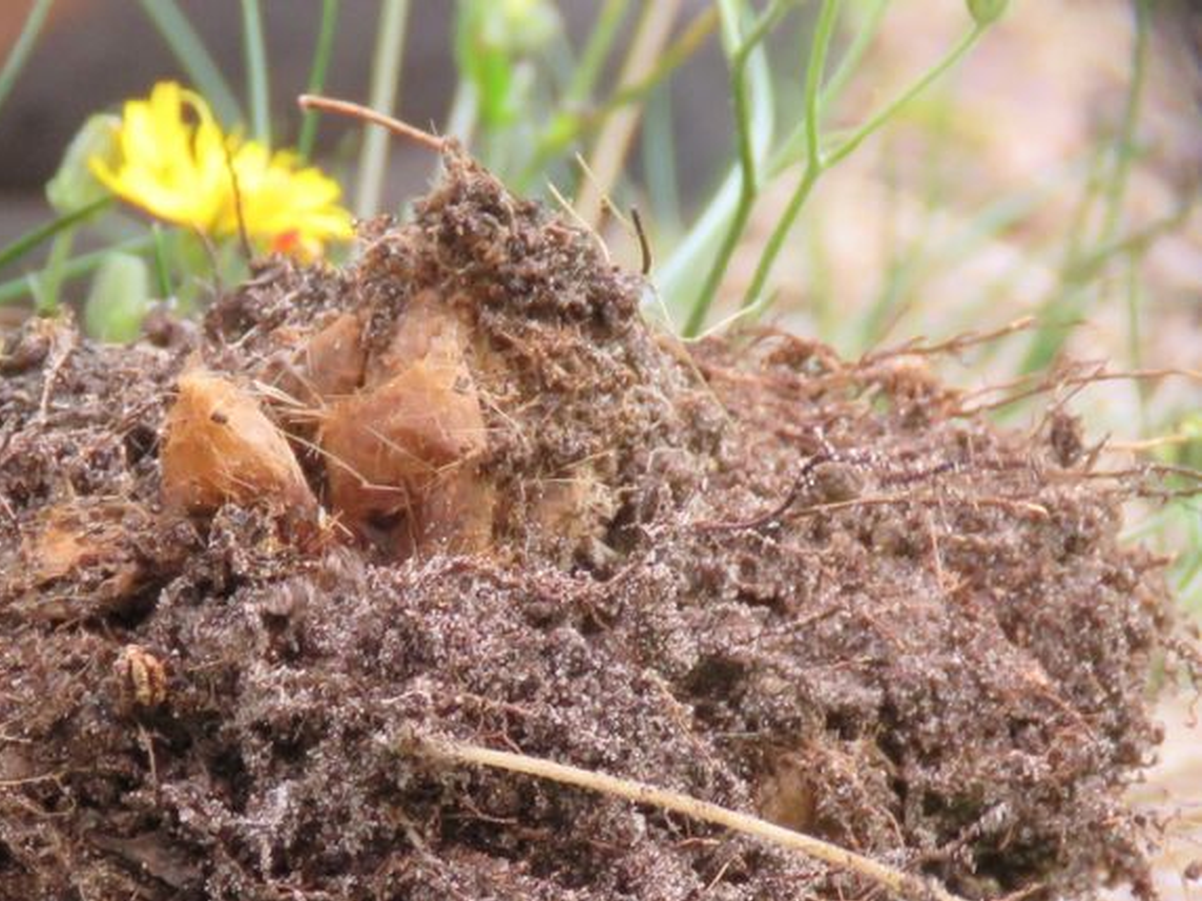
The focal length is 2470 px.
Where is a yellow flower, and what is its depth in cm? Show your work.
Pixel: (219, 177)
Edge pixels: (116, 133), (351, 236)
Size in pixels = sqrt((351 - 116)^2 + (236 - 133)^2) = 257 px
Physical size: about 3.0 cm
Distance from the camera = focal length * physical size / size in pixels = 2470 * 3.0 / 257 = 28.8 cm
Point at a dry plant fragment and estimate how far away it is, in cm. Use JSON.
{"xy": [791, 845], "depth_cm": 21.1}
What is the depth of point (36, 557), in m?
0.23
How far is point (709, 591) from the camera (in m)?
0.23
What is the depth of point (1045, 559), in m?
0.25
